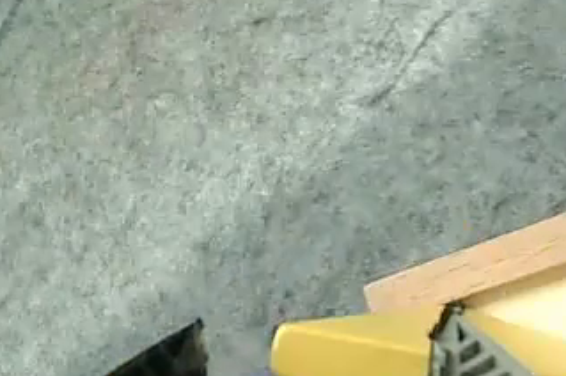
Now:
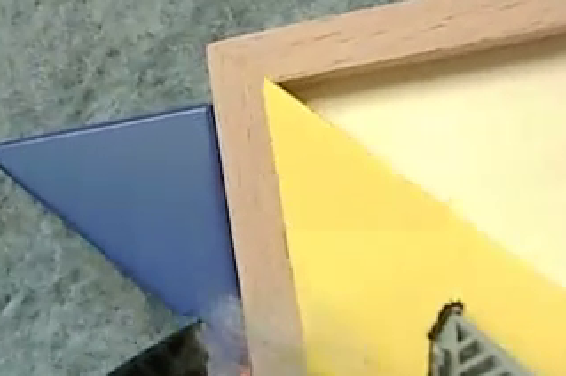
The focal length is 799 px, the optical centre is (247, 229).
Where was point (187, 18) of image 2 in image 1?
[342, 261]
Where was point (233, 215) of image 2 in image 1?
out of view
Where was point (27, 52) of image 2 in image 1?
[223, 303]
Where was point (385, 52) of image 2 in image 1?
[509, 273]
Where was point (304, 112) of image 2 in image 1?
hidden
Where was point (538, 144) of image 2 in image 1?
out of view
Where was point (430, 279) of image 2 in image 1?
out of view
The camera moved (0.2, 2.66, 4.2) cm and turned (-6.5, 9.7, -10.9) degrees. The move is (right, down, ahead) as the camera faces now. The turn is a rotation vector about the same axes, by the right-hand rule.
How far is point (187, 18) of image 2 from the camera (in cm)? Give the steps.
In image 1: (342, 261)
Lens distortion: small
With the camera's turn undone = (342, 261) rotated by (6.5, -9.7, 10.9) degrees = (208, 175)
Parallax in y = 175 − 18 = 157 px
Pixels from centre = 175 − 229 = -54 px
Depth = (focal length × move down − pixels from centre × move ahead) ÷ parallax = (799 × 2.66 − (-54) × 4.2) ÷ 157 = (2125.34 − (-226.8)) ÷ 157 = 2352.14 ÷ 157 = 15.0 cm
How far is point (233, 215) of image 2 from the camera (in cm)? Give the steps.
In image 1: out of view, so can't triangulate
Depth ≈ 14.0 cm
